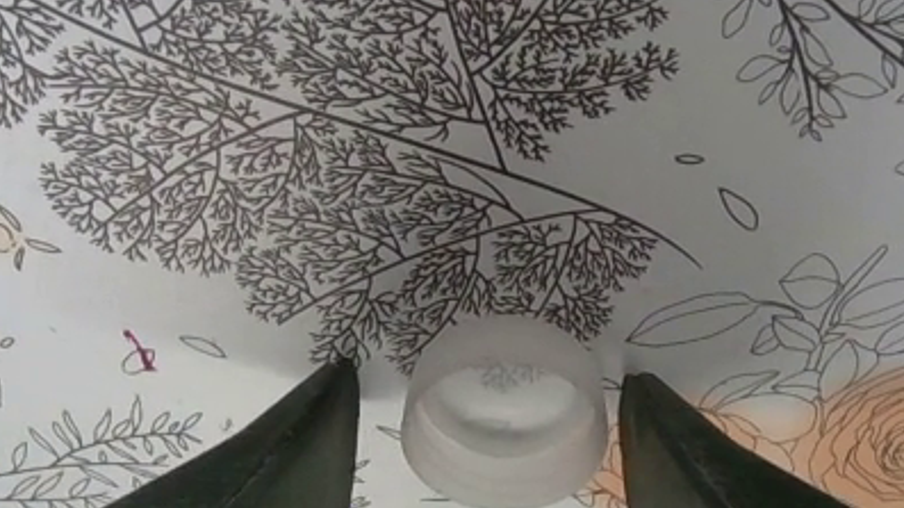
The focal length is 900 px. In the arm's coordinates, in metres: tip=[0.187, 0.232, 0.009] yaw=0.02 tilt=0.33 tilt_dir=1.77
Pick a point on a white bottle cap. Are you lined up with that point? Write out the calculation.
White bottle cap: pixel (506, 399)
Spot straight below the gripper: (488, 387)
Offset right in the image ≈ 0.003 m
Offset up in the image ≈ -0.003 m
Image right, in the arm's axes = (cos(yaw), sin(yaw)) = (cos(0.02), sin(0.02)) = (1.000, 0.020)
Image up, in the arm's axes = (-sin(yaw), cos(yaw)) = (-0.020, 1.000)
Move = offset right * image right + offset up * image up = 0.003 * (1.000, 0.020) + (-0.003) * (-0.020, 1.000) = (0.003, -0.003) m
Target = tip + move = (0.187, 0.232) + (0.003, -0.003) = (0.190, 0.229) m
Length of the move = sqrt(0.003^2 + (-0.003)^2) = 0.004 m
Lined up (within 0.02 m)? 0.004 < 0.02, so yes
